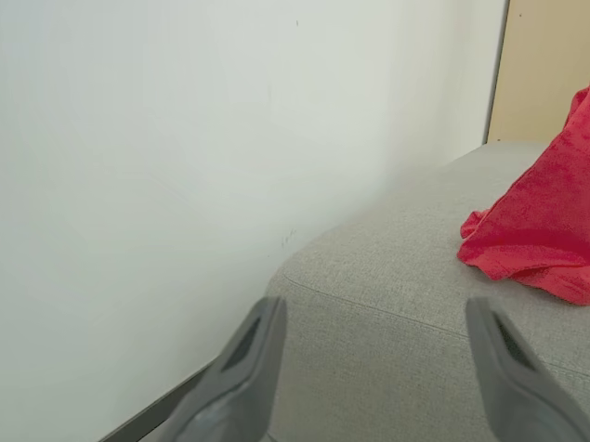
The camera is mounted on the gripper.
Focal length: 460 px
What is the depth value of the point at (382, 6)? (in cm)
109.1
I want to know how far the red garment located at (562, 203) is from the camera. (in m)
0.403
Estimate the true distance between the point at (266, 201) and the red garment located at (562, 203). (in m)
0.590
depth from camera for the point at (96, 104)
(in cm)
62.4
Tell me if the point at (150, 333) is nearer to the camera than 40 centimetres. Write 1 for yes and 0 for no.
0
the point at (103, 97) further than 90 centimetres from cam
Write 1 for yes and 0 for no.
0
